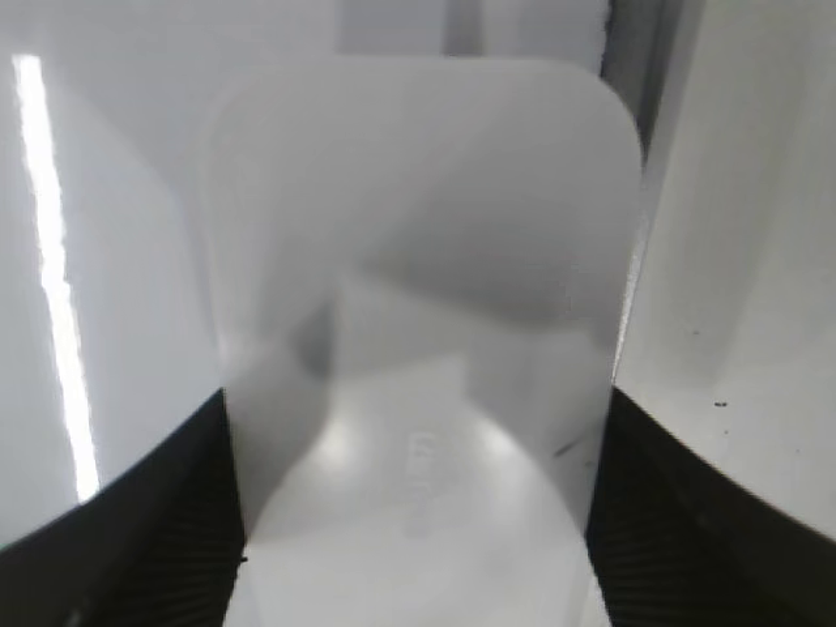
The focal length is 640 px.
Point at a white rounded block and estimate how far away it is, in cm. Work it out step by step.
Location: (418, 325)
Opposite edges: (220, 341), (615, 341)
Apparent span = 615 − 220 = 395 px
Actual span ≈ 6.0 cm
Distance from the camera = focal length × actual span / apparent span = 640 × 6.0 / 395 = 9.7 cm
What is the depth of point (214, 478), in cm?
9.3
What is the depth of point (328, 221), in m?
0.090
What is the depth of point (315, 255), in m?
0.091
